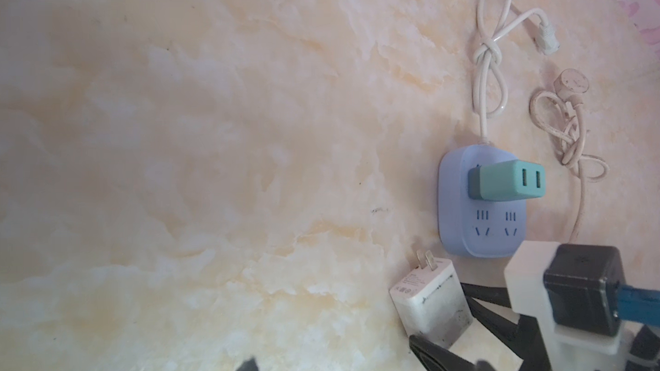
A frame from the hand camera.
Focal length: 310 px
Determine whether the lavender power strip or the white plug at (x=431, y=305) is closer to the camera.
white plug

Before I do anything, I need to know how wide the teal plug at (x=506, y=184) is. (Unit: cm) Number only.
3.0

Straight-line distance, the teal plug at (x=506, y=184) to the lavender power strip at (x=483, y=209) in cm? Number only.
4.5

